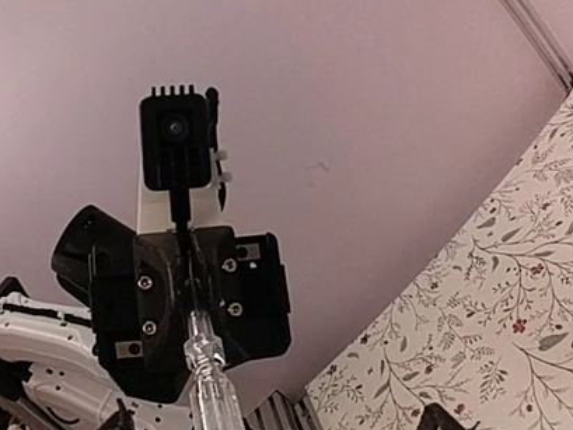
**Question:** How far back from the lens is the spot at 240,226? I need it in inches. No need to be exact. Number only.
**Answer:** 26

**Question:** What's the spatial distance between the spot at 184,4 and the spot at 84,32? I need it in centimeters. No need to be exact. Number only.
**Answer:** 14

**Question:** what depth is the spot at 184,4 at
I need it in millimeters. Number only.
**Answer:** 605

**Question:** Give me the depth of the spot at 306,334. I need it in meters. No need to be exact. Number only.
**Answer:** 0.71

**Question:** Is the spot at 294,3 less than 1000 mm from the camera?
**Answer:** Yep

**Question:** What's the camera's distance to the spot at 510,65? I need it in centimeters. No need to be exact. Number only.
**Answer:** 72

